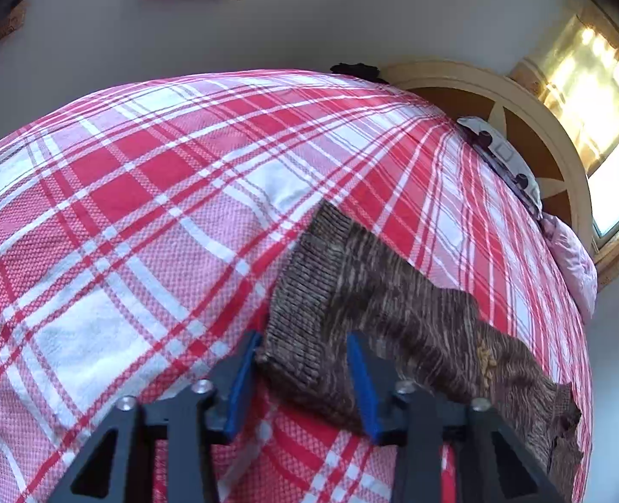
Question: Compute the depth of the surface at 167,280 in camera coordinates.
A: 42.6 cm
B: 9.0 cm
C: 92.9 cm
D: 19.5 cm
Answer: B

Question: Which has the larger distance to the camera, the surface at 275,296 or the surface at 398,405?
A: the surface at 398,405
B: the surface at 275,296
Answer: B

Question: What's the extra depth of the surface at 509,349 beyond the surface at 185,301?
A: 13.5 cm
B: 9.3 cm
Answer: B

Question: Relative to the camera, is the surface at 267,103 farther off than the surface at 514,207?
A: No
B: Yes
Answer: A

